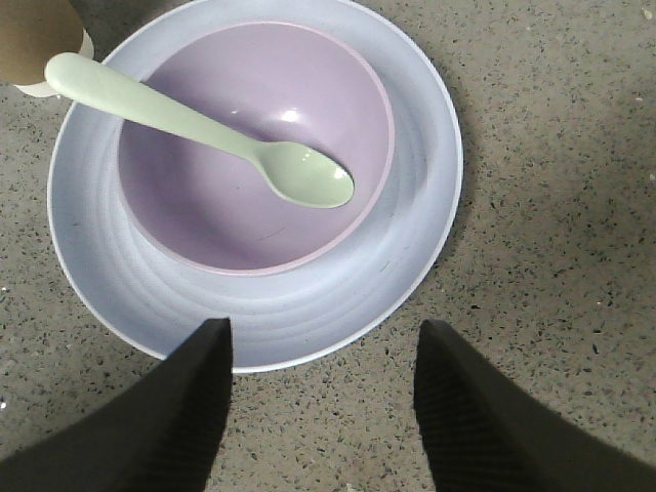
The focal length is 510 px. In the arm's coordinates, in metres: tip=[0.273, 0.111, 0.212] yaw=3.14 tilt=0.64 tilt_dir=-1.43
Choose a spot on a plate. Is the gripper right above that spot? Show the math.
Plate: at (292, 317)
Going straight down, the gripper lands at: (353, 362)
Error right in the image ~ -0.029 m
Error up in the image ~ 0.021 m
Image right, in the arm's axes = (cos(yaw), sin(yaw)) = (cos(3.14), sin(3.14)) = (-1.000, 0.002)
Image up, in the arm's axes = (-sin(yaw), cos(yaw)) = (-0.002, -1.000)
Move = error right * image right + error up * image up = -0.029 * (-1.000, 0.002) + 0.021 * (-0.002, -1.000) = (0.029, -0.021) m
New position = tip + move = (0.273, 0.111) + (0.029, -0.021) = (0.302, 0.090) m
Length of the move = sqrt(0.029**2 + (-0.021)**2) = 0.036 m
Lined up (within 0.02 m)? 0.036 >= 0.02, so no
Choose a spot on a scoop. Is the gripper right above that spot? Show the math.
Scoop: at (303, 176)
Going straight down, the gripper lands at: (353, 362)
Error right in the image ~ -0.026 m
Error up in the image ~ 0.096 m
Image right, in the arm's axes = (cos(yaw), sin(yaw)) = (cos(3.14), sin(3.14)) = (-1.000, 0.002)
Image up, in the arm's axes = (-sin(yaw), cos(yaw)) = (-0.002, -1.000)
Move = error right * image right + error up * image up = -0.026 * (-1.000, 0.002) + 0.096 * (-0.002, -1.000) = (0.026, -0.096) m
New position = tip + move = (0.273, 0.111) + (0.026, -0.096) = (0.299, 0.015) m
Length of the move = sqrt(0.026**2 + (-0.096)**2) = 0.099 m
Lined up (within 0.02 m)? 0.099 >= 0.02, so no
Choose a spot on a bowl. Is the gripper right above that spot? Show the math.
Bowl: at (279, 81)
Going straight down, the gripper lands at: (353, 362)
Error right in the image ~ -0.041 m
Error up in the image ~ 0.153 m
Image right, in the arm's axes = (cos(yaw), sin(yaw)) = (cos(3.14), sin(3.14)) = (-1.000, 0.002)
Image up, in the arm's axes = (-sin(yaw), cos(yaw)) = (-0.002, -1.000)
Move = error right * image right + error up * image up = -0.041 * (-1.000, 0.002) + 0.153 * (-0.002, -1.000) = (0.041, -0.153) m
New position = tip + move = (0.273, 0.111) + (0.041, -0.153) = (0.314, -0.042) m
Length of the move = sqrt(0.041**2 + (-0.153)**2) = 0.158 m
Lined up (within 0.02 m)? 0.158 >= 0.02, so no
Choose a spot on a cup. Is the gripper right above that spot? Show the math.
Cup: at (39, 30)
Going straight down, the gripper lands at: (353, 362)
Error right in the image ~ -0.176 m
Error up in the image ~ 0.181 m
Image right, in the arm's axes = (cos(yaw), sin(yaw)) = (cos(3.14), sin(3.14)) = (-1.000, 0.002)
Image up, in the arm's axes = (-sin(yaw), cos(yaw)) = (-0.002, -1.000)
Move = error right * image right + error up * image up = -0.176 * (-1.000, 0.002) + 0.181 * (-0.002, -1.000) = (0.176, -0.181) m
New position = tip + move = (0.273, 0.111) + (0.176, -0.181) = (0.449, -0.070) m
Length of the move = sqrt(0.176**2 + (-0.181)**2) = 0.252 m
Lined up (within 0.02 m)? 0.252 >= 0.02, so no
